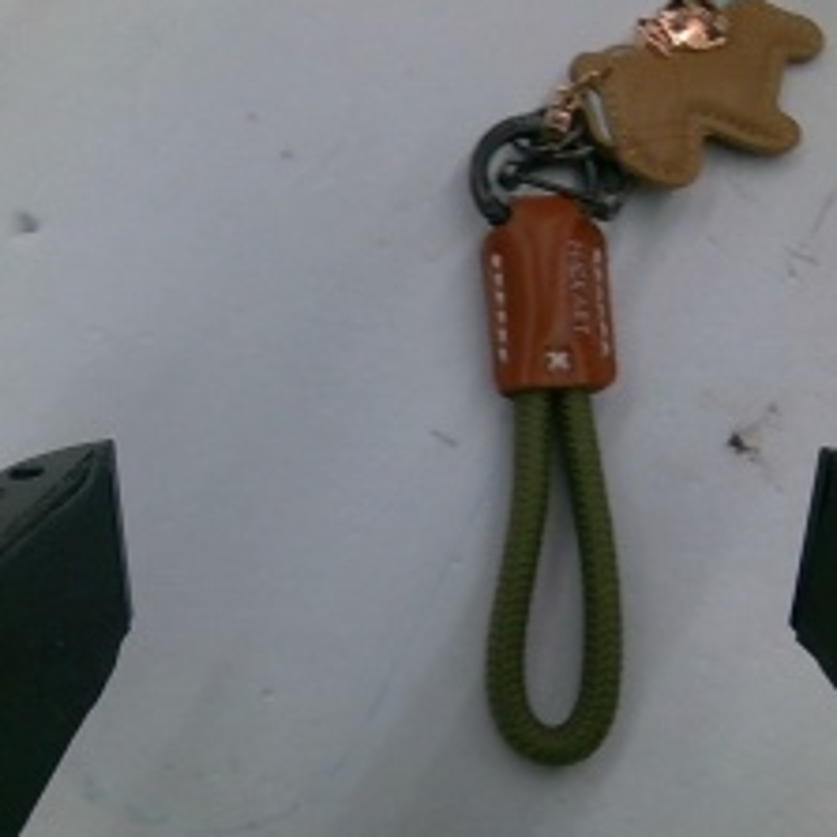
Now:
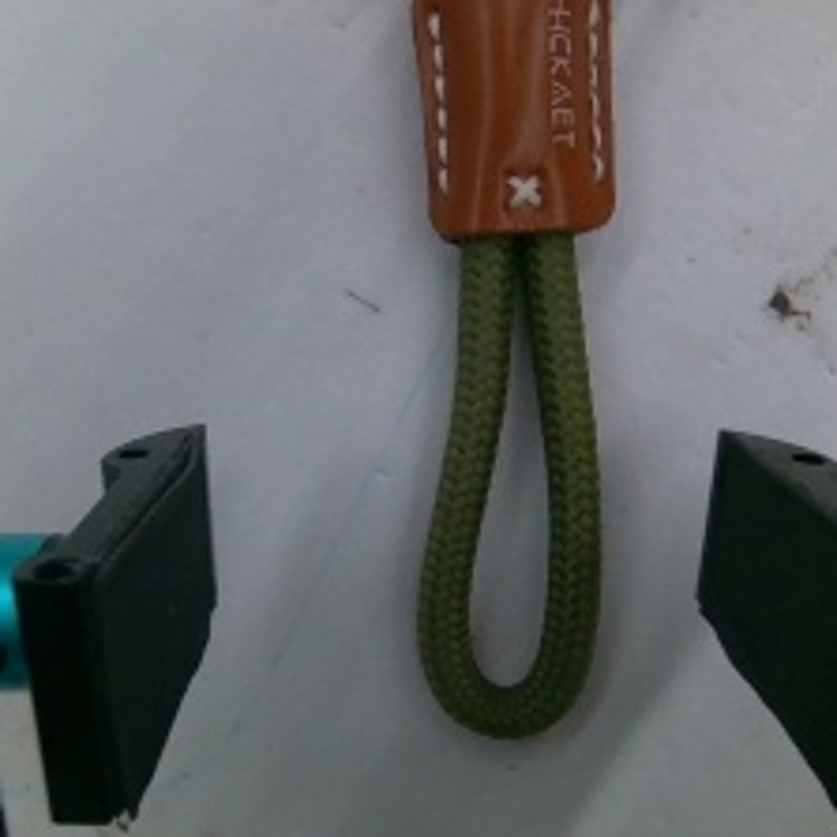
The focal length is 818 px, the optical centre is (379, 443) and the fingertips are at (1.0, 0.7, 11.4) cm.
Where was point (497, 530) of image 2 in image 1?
[543, 604]
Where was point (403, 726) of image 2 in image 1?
[472, 760]
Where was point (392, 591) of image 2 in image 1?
[465, 649]
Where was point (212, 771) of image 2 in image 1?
[316, 803]
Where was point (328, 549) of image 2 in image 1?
[415, 619]
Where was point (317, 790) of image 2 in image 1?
[402, 819]
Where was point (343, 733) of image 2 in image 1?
[424, 769]
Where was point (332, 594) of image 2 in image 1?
[417, 654]
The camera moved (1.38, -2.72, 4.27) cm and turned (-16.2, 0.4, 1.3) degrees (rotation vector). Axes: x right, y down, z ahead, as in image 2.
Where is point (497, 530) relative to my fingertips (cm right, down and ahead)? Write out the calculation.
Match in image 1: (543, 604)
Lens distortion: small
Without the rotation = (543, 604) rotated by (16.2, -0.4, -1.3) degrees = (536, 367)
Parallax in y = 367 - 530 = -163 px
Pixels from centre = 367 - 443 = -76 px
Depth = (focal length × move down - pixels from centre × move ahead) / parallax = (818 × (-2.72) - (-76) × 4.27) / (-163) = (-2224.96 - (-324.52)) / (-163) = -1900.44 / (-163) = 11.7 cm
Right of the camera = (x - centre x) × depth / focal length = (497 - 379) × 11.7 / 818 = 1.7 cm
Down from the camera = (y - centre y) × depth / focal length = (530 - 443) × 11.7 / 818 = 1.2 cm
From the fingertips = (right, down, depth) - fingertips = (1.7, 1.2, 11.7) - (1.0, 0.7, 11.4) = (0.7, 0.5, 0.3) cm
Would the fingertips close on that exact spot? yes
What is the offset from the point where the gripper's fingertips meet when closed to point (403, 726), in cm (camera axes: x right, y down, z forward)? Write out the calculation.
Match in image 1: (472, 760)
Lens distortion: small
Without the rotation = (472, 760) rotated by (16.2, -0.4, -1.3) degrees = (465, 512)
Parallax in y = 512 - 726 = -214 px
Pixels from centre = 512 - 443 = 69 px
Depth = (focal length × move down - pixels from centre × move ahead) / parallax = (818 × (-2.72) - 69 × 4.27) / (-214) = (-2224.96 - 294.63) / (-214) = -2519.59 / (-214) = 11.8 cm
Right of the camera = (x - centre x) × depth / focal length = (403 - 379) × 11.8 / 818 = 0.3 cm
Down from the camera = (y - centre y) × depth / focal length = (726 - 443) × 11.8 / 818 = 4.1 cm
From the fingertips = (right, down, depth) - fingertips = (0.3, 4.1, 11.8) - (1.0, 0.7, 11.4) = (-0.7, 3.4, 0.4) cm
Would the fingertips close on that exact spot? no
